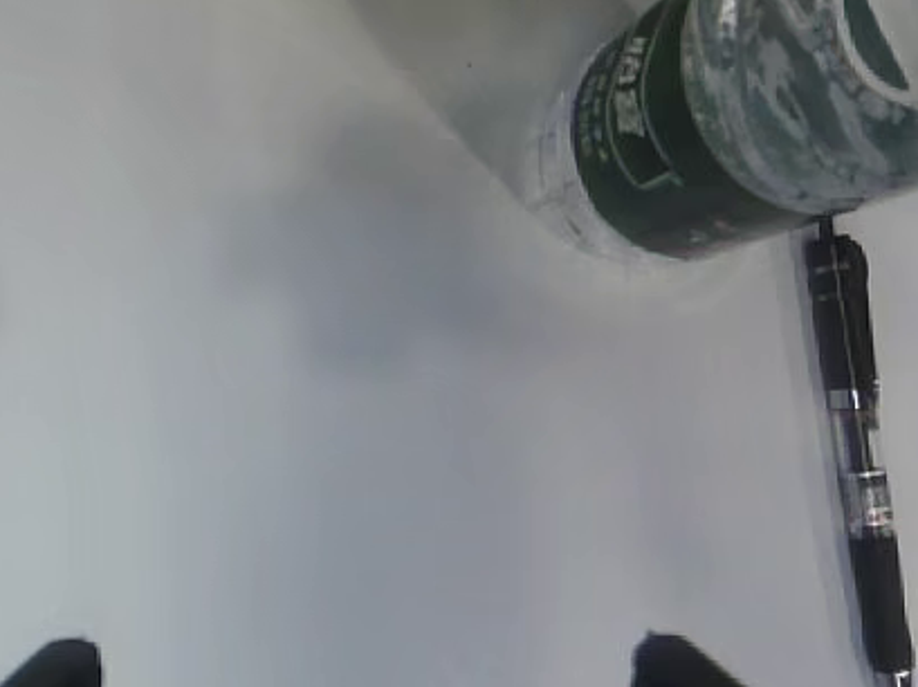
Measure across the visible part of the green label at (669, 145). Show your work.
Actual size ≈ 5.0 cm
Opposite edges: (621, 40), (716, 248)
Apparent size = √((716 − 621)² + (248 − 40)²) = 229 px
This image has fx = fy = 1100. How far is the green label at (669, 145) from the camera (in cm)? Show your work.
Distance from the camera = focal length × actual size / apparent size = 1100 × 5.0 / 229 = 24.0 cm
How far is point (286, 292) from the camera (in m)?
0.28
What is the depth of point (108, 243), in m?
0.28
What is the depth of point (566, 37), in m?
0.30
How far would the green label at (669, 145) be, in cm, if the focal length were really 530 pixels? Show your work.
Distance from the camera = focal length × actual size / apparent size = 530 × 5.0 / 229 = 11.6 cm
